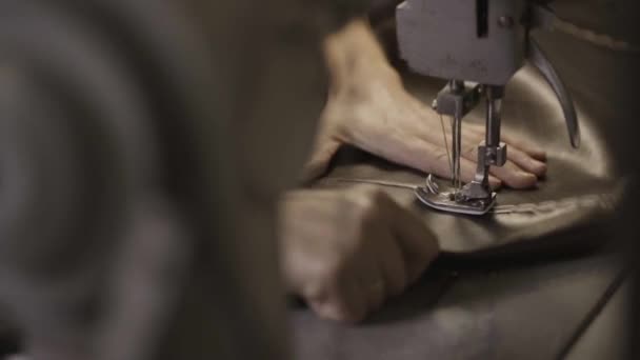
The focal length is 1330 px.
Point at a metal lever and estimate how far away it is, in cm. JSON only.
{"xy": [557, 88], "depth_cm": 58.4}
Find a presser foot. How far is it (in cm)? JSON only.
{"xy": [452, 200], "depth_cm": 60.1}
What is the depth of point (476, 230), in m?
0.58
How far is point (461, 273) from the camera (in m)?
0.57
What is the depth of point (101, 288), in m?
0.34
